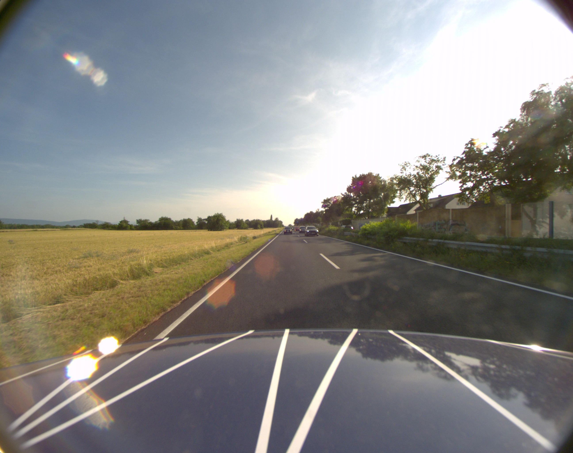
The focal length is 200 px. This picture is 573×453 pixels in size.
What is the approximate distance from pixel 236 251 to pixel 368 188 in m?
48.3

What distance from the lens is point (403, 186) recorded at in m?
34.5

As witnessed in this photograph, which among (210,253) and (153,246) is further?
(153,246)

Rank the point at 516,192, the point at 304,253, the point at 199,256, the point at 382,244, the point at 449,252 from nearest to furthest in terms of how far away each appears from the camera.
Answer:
1. the point at 449,252
2. the point at 304,253
3. the point at 382,244
4. the point at 199,256
5. the point at 516,192

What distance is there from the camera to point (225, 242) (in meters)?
26.2

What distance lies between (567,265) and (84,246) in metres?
35.4

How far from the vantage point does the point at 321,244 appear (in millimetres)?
17285

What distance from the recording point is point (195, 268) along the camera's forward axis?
347 inches

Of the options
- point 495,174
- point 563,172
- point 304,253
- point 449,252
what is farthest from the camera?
point 495,174

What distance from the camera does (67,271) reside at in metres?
9.64

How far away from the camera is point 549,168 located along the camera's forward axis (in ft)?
59.2

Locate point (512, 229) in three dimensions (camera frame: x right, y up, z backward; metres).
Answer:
(19.78, -0.05, -17.66)

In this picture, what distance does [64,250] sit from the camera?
1885cm

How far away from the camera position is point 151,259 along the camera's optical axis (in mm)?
12382

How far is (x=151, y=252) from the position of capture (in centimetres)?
1677

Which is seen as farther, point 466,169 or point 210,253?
point 466,169

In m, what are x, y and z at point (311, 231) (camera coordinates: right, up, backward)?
(3.85, -0.44, -32.46)

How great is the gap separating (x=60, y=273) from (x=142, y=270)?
3.13 m

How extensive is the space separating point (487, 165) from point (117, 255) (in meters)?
34.8

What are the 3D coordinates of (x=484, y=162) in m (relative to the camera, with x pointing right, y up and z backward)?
(20.49, 6.87, -20.94)

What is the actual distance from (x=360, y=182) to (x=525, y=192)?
39838mm

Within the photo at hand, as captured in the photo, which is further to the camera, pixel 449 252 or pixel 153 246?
pixel 153 246

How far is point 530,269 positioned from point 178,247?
23478 millimetres
